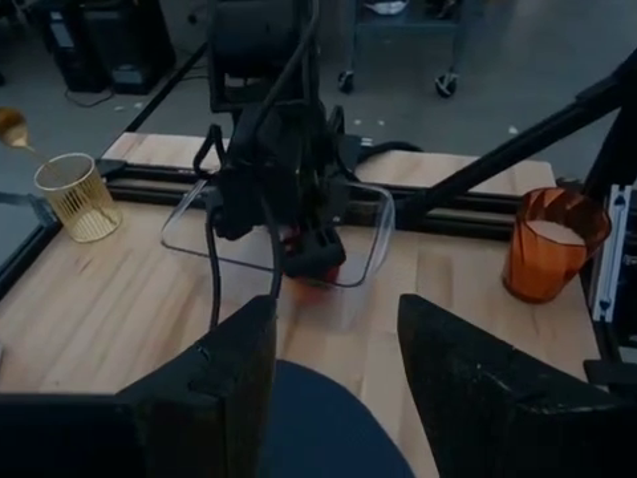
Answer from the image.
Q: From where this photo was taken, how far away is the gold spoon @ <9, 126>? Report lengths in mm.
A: 555 mm
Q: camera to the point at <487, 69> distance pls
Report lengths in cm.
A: 273.2 cm
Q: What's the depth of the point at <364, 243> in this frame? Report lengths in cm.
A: 59.2 cm
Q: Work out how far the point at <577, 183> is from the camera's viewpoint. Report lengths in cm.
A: 52.1 cm
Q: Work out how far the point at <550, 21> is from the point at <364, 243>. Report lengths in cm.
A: 348.5 cm
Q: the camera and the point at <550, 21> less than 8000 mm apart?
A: Yep
